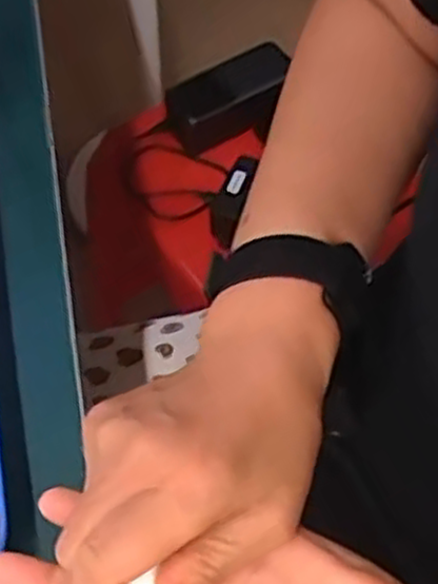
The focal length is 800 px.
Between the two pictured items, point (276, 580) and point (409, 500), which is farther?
point (409, 500)

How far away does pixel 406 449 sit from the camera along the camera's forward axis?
362 mm

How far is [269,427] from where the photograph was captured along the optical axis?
0.949 feet

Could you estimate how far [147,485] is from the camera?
0.878 feet

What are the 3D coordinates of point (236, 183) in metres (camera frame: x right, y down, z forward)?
(0.016, -0.094, 0.748)

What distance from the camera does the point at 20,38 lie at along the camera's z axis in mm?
770

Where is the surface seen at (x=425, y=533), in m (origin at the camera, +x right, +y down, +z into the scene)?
(0.093, 0.108, 0.349)

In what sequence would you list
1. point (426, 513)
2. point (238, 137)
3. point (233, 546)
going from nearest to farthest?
point (233, 546) → point (426, 513) → point (238, 137)

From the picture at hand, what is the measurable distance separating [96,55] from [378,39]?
99.8cm

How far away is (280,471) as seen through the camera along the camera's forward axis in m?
0.29

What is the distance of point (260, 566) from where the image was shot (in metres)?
0.29

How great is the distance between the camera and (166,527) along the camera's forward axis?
0.857 feet

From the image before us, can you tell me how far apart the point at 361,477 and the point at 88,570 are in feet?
0.51

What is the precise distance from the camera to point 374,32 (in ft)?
1.29

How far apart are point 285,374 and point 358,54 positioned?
17.0cm

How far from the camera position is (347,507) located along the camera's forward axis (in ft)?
1.19

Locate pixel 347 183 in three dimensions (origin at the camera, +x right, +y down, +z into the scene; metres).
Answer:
(0.059, -0.048, 0.380)

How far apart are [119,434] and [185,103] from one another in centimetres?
56.3

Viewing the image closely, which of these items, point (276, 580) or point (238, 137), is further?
point (238, 137)

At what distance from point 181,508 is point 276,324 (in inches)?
3.71

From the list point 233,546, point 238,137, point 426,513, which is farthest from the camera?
point 238,137

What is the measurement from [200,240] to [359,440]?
17.36 inches
